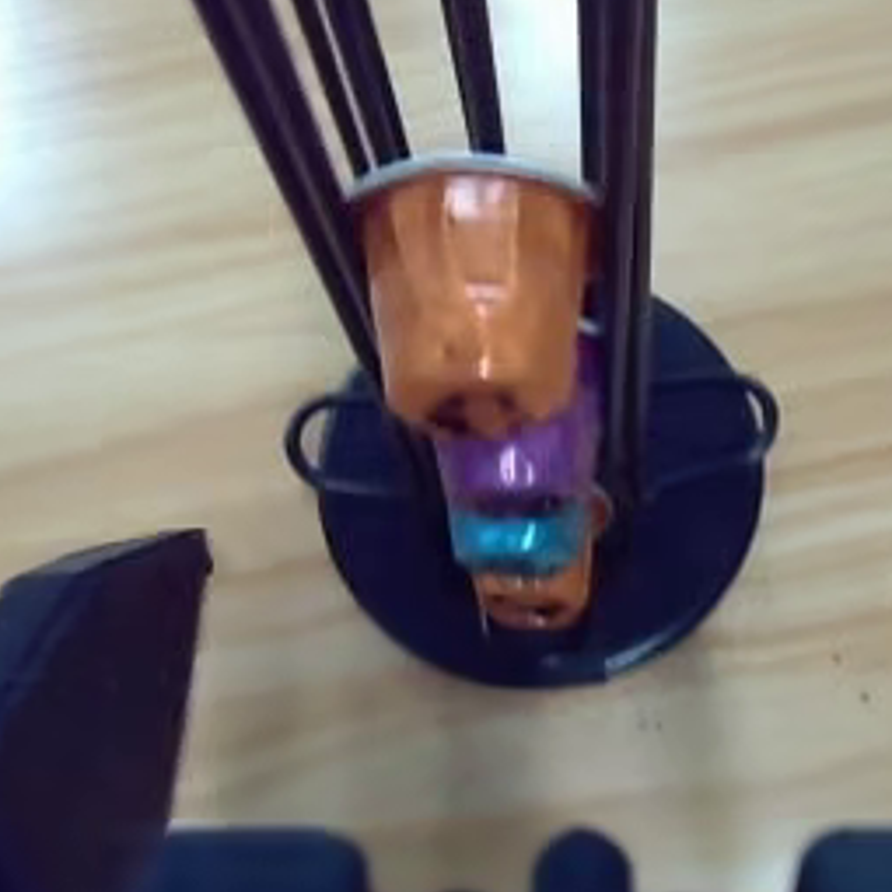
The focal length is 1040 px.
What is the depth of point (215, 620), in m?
0.254
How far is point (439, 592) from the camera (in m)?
0.248
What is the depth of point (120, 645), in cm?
9.9
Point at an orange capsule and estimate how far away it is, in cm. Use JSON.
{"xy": [473, 243], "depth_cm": 12.2}
